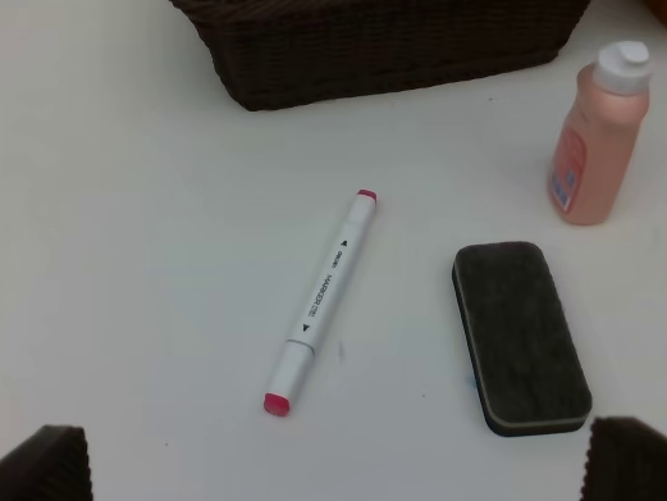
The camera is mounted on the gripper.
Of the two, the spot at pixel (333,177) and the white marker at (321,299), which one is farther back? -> the spot at pixel (333,177)
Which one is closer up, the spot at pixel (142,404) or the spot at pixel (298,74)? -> the spot at pixel (142,404)
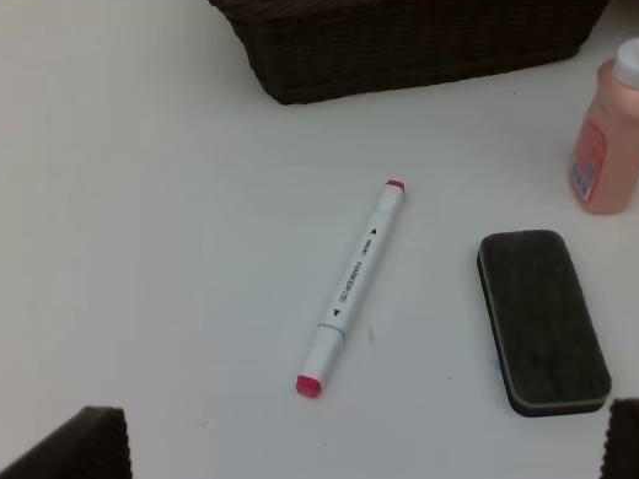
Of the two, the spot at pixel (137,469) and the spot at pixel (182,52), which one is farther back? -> the spot at pixel (182,52)
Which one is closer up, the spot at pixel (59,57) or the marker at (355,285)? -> the marker at (355,285)
